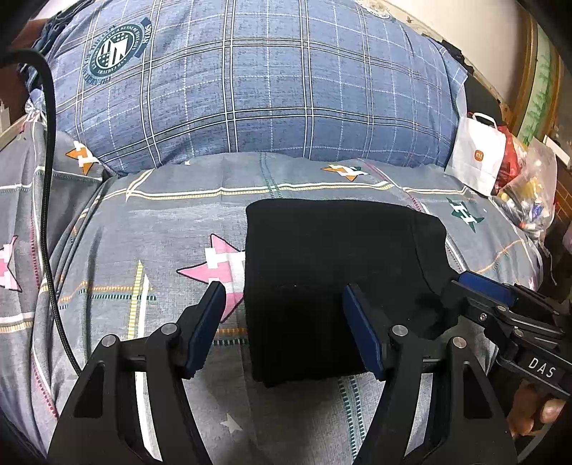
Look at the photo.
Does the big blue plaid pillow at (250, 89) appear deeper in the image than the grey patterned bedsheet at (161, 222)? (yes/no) Yes
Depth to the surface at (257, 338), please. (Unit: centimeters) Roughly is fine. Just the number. 13
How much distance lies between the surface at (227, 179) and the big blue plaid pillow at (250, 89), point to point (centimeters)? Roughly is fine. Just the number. 19
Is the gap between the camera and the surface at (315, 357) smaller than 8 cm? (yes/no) No
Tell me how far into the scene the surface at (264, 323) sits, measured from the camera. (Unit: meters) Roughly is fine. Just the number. 0.13
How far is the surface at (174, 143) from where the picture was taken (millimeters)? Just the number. 348
